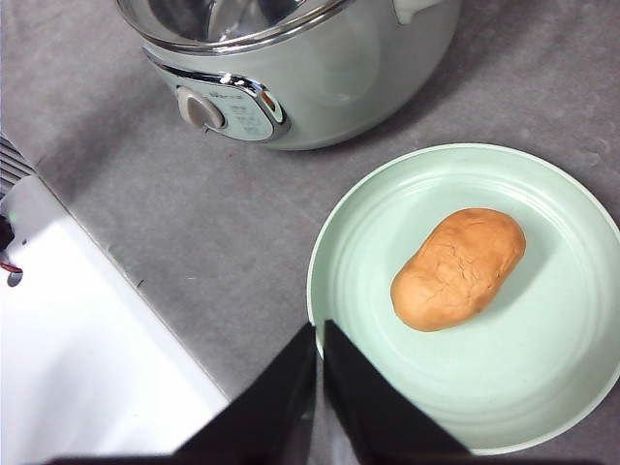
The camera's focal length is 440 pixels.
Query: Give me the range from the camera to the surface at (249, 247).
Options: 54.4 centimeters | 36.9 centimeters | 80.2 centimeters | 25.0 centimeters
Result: 36.9 centimeters
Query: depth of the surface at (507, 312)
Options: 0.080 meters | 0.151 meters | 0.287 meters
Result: 0.287 meters
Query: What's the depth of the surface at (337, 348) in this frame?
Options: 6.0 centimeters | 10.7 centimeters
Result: 10.7 centimeters
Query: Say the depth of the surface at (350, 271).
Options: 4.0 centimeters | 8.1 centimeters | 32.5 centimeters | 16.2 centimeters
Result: 32.5 centimeters
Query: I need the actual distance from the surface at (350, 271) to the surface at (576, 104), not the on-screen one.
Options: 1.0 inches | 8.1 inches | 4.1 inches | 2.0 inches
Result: 8.1 inches
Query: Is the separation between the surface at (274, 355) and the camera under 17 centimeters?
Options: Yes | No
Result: No
